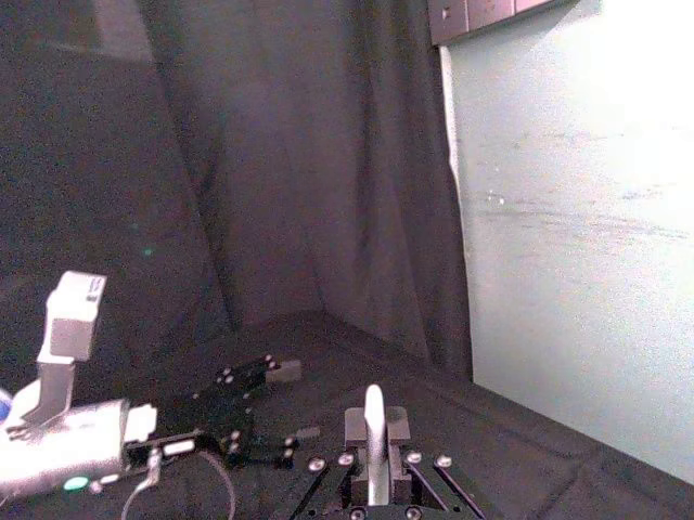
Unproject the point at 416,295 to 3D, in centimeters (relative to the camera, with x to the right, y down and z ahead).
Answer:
(14.3, 7.1, 87.0)

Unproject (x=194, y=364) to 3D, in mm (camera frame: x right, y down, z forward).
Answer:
(-247, 170, 692)

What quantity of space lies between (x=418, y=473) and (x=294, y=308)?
2.340 ft

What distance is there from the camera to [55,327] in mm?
245

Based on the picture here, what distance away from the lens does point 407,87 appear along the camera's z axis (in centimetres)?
74.7

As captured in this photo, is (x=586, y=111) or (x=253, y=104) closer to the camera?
(x=586, y=111)

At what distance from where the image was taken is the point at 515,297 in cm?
79.9

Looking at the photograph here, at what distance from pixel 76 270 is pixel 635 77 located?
0.826 meters

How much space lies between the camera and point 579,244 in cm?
67.3

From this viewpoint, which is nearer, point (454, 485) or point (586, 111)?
point (454, 485)

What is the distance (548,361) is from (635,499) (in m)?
0.429

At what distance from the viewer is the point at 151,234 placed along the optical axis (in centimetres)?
67.4

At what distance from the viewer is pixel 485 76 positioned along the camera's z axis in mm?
719

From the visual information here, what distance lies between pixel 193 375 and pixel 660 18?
794mm

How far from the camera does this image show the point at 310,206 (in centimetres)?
77.6

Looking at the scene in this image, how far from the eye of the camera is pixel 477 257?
2.767 feet

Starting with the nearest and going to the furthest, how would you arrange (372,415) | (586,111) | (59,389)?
(372,415), (59,389), (586,111)

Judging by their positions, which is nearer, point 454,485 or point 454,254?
point 454,485

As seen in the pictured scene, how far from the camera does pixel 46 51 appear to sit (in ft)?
1.872

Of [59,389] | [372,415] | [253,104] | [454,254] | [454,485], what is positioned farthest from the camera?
[454,254]

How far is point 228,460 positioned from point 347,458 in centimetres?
24.2

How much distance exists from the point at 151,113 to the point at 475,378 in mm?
819

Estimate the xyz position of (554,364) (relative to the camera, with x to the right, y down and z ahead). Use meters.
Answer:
(0.378, 0.190, 0.771)
